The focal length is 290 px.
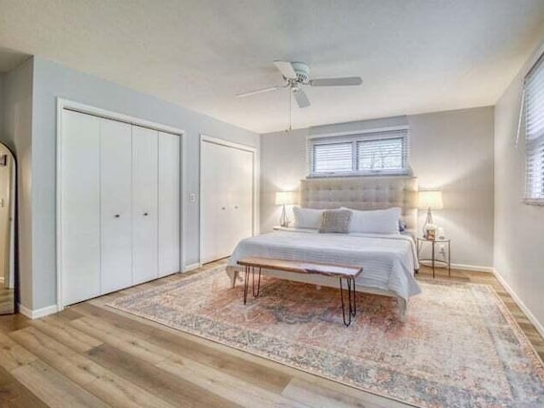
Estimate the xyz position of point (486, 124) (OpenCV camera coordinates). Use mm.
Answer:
(3180, -1177, 4286)

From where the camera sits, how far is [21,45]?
2587 millimetres

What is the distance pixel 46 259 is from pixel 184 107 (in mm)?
2655

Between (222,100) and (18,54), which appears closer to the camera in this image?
(18,54)

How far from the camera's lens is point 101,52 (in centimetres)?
272

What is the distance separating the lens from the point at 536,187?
262 centimetres

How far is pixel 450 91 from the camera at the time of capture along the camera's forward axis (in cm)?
368

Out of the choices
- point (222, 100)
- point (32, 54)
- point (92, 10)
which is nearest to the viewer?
point (92, 10)

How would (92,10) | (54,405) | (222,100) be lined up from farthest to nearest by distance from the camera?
(222,100) > (92,10) > (54,405)

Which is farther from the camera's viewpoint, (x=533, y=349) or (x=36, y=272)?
(x=36, y=272)

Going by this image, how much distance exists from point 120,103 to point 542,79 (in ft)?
14.1

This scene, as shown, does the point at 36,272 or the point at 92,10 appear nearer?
the point at 92,10

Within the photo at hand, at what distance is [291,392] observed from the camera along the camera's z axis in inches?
68.7

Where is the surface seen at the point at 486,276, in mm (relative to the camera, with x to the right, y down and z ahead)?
(3056, 1038, 4118)

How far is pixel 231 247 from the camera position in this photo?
5562 millimetres

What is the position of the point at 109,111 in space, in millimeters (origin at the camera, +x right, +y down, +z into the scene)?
(-1906, -1086, 3404)

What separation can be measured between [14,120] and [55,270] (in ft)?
5.34

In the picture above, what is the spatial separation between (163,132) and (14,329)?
273 centimetres

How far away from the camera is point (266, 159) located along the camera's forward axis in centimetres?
613

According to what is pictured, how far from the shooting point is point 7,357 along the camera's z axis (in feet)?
6.98

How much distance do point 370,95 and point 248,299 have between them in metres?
3.03

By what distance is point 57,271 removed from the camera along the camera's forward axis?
2969mm

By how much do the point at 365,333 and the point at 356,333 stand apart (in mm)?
81
